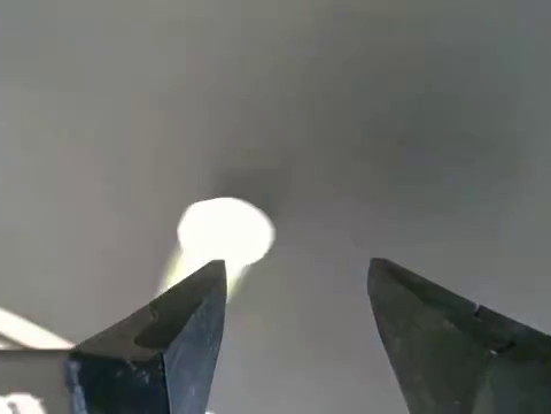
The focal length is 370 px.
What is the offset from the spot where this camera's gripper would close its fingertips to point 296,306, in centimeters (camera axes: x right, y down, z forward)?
(0.3, 2.3, 4.8)

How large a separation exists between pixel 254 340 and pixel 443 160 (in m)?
0.12

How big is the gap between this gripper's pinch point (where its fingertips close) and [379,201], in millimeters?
40

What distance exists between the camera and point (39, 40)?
12.6 cm

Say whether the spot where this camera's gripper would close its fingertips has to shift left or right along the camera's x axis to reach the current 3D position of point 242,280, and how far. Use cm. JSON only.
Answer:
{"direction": "left", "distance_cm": 2.0}

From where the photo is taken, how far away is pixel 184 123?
0.13 metres

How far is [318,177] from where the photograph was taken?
128 millimetres

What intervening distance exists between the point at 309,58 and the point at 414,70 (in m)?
0.03

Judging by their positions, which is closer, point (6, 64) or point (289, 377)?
point (6, 64)

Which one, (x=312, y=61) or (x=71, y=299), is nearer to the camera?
(x=312, y=61)

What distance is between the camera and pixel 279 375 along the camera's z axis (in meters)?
0.18

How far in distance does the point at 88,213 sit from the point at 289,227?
9.0 centimetres

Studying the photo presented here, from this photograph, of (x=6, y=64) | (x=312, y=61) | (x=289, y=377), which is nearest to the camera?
(x=312, y=61)

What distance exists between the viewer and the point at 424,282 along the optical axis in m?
0.09

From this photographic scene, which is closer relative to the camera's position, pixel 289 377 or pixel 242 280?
pixel 242 280

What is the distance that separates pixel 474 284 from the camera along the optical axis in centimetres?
13.4

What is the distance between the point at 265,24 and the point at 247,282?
3.89 inches

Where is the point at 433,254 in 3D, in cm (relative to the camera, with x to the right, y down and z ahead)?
(5.5, 1.7, 13.2)

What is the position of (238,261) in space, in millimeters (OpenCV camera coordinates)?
(-13, 19, 130)

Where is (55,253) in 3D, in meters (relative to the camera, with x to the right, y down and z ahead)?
(-0.108, 0.023, 0.177)

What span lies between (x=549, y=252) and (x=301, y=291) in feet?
0.28

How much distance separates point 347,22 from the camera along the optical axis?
0.10 metres

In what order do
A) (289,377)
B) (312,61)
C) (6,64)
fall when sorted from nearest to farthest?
(312,61) < (6,64) < (289,377)

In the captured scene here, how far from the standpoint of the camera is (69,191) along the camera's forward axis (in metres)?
0.16

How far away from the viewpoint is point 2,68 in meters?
0.14

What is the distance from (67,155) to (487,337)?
0.502 ft

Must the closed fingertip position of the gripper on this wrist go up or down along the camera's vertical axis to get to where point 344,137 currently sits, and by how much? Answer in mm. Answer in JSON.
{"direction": "up", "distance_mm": 41}
